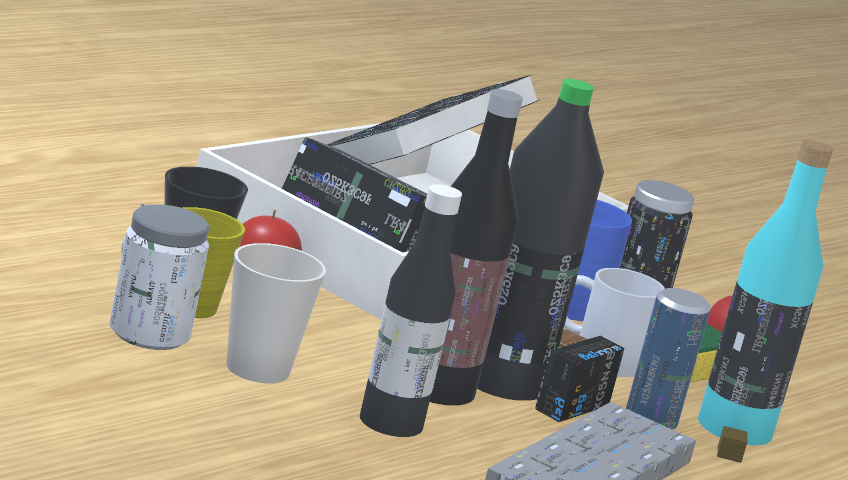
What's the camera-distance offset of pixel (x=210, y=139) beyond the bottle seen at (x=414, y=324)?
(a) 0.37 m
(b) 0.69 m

(b) 0.69 m

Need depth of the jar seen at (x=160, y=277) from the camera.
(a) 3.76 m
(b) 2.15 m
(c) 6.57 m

(b) 2.15 m

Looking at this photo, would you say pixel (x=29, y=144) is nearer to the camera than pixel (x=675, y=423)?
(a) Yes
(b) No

(b) No

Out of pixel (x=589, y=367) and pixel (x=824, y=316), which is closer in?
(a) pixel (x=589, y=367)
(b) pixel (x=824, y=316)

(a) pixel (x=589, y=367)

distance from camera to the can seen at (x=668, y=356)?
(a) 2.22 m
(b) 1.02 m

(a) 2.22 m

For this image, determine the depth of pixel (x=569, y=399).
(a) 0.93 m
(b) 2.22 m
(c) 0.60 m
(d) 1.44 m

(b) 2.22 m

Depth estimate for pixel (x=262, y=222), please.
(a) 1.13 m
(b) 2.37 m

(b) 2.37 m

